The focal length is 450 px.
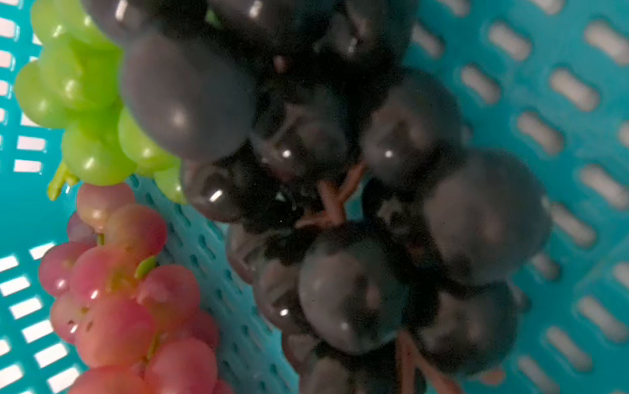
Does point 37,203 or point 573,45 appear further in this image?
point 37,203

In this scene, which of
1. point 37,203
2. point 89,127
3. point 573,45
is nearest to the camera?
point 573,45

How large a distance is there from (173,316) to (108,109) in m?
0.058

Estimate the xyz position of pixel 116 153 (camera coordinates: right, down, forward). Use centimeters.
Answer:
(-5.3, -1.1, 13.1)

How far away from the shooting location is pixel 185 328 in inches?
5.68

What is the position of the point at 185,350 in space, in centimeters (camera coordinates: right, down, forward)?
(-3.5, 4.0, 12.6)

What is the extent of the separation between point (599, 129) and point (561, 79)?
11 millimetres

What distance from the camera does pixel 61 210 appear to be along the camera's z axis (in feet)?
0.670

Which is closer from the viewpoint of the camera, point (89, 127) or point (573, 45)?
point (573, 45)

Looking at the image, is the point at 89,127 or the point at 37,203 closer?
the point at 89,127

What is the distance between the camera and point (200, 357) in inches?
4.98

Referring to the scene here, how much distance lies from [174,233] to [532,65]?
12.7 cm

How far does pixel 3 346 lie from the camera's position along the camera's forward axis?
0.166 meters

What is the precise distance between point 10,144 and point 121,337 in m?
0.093

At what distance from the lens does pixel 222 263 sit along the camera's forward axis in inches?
5.85

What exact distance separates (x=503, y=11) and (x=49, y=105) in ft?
0.383

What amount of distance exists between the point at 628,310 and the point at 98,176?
133mm

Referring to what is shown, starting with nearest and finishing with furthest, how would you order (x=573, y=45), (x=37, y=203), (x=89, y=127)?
(x=573, y=45) < (x=89, y=127) < (x=37, y=203)

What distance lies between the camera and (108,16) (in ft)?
0.226

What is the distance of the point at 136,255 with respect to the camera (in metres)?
0.152

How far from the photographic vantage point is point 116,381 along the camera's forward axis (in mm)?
118

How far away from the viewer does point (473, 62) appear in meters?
0.089

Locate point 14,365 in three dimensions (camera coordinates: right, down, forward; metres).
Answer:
(-0.101, 0.054, 0.163)
